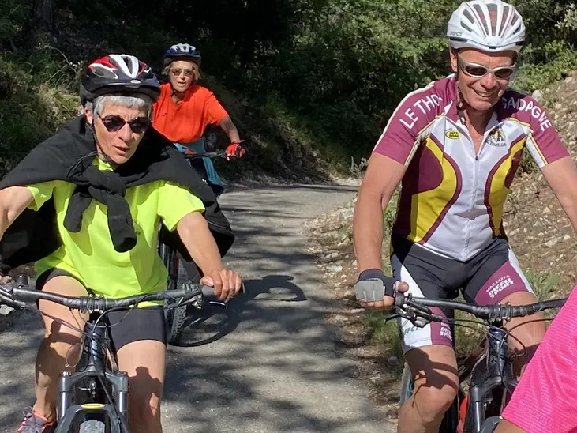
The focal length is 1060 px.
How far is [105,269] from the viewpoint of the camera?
454cm

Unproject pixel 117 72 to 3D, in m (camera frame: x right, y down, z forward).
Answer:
(-0.68, -0.58, 4.29)

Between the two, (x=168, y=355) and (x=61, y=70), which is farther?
(x=61, y=70)

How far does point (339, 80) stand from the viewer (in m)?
32.4

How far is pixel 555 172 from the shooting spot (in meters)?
4.56

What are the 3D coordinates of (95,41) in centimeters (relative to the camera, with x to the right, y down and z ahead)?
(-423, -385, 2361)

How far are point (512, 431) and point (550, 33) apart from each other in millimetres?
15093

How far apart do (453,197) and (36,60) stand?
14.7 metres

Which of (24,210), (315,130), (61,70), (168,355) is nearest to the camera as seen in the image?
(24,210)

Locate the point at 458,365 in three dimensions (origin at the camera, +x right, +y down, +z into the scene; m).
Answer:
(0.73, 0.64, 4.56)

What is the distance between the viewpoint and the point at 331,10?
113 ft

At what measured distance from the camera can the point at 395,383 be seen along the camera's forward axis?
7450 millimetres

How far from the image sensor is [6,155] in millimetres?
13314

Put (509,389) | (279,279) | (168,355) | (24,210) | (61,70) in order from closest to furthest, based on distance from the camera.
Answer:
1. (509,389)
2. (24,210)
3. (168,355)
4. (279,279)
5. (61,70)

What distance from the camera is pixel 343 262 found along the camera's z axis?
37.7 ft

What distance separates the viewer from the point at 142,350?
4308 millimetres

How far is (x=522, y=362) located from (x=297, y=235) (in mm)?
9489

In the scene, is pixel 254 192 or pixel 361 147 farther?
pixel 361 147

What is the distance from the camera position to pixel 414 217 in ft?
15.5

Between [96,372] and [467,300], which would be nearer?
[96,372]

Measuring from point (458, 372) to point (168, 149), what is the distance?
1.57 metres

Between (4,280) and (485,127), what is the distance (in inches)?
82.4

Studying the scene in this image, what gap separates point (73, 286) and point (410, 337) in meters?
1.40
